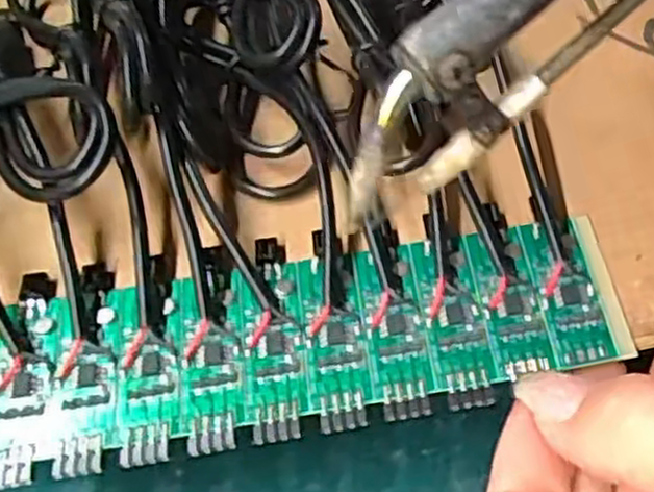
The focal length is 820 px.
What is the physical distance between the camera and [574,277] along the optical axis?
18.7cm

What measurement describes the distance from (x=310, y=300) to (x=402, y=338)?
0.076ft

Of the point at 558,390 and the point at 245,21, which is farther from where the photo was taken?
the point at 245,21

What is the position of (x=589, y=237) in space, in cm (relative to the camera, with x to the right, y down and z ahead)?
(6.4, -0.2, 19.4)

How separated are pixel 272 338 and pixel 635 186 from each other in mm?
97

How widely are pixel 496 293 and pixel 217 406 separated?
65 millimetres

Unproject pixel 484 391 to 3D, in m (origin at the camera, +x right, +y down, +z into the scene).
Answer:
(0.033, 0.030, 0.175)

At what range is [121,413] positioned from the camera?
0.598ft

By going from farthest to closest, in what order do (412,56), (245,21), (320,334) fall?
(245,21) > (320,334) > (412,56)

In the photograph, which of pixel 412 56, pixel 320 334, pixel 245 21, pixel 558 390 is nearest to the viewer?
pixel 412 56

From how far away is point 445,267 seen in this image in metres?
0.191

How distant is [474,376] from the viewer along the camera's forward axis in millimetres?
177

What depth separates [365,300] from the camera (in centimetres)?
18.9

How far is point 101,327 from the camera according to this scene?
193 mm

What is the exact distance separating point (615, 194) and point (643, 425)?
7.4 centimetres

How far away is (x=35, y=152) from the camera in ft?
0.679

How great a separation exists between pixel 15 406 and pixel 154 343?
0.030 metres

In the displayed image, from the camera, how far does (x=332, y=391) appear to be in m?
0.180

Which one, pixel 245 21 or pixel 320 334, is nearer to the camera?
pixel 320 334

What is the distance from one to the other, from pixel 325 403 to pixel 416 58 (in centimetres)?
7.8

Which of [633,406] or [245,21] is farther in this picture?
[245,21]

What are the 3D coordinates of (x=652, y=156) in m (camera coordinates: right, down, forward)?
(0.084, -0.023, 0.204)

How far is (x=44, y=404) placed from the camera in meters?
0.185
